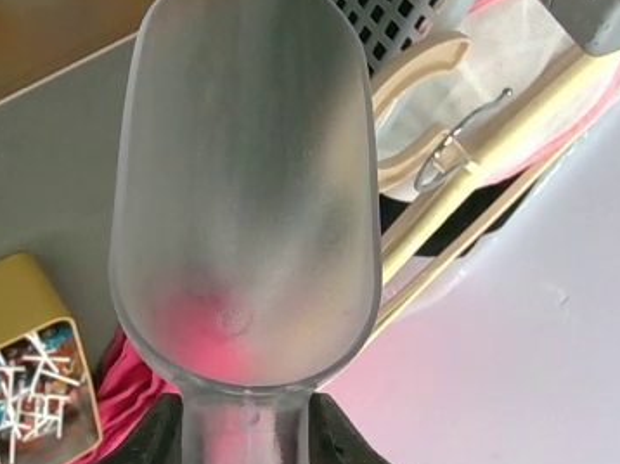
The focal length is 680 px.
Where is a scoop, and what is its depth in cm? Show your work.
Pixel: (245, 253)
Edges: (134, 342), (362, 342)
Span in the image = 362 - 134 = 228 px
True span ~ 4.3 cm
Depth = focal length * true span / span in the image = 680 * 4.3 / 228 = 12.8 cm
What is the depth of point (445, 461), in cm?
60.7
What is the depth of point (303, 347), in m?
0.126
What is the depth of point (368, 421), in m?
0.665
